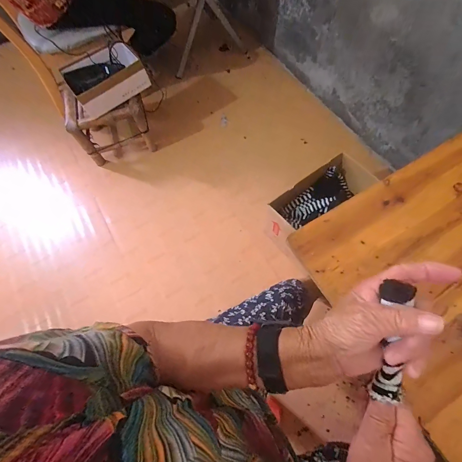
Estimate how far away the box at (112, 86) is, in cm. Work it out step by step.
Endpoints: (77, 100), (143, 66)
True size ~ 30.3 cm
Size in the image = sqrt((143 - 77)**2 + (100 - 66)**2) = 74 px
Focal length ~ 270 px
Distance = focal length * true size / size in the image = 270 * 30.3 / 74 = 110.6 cm
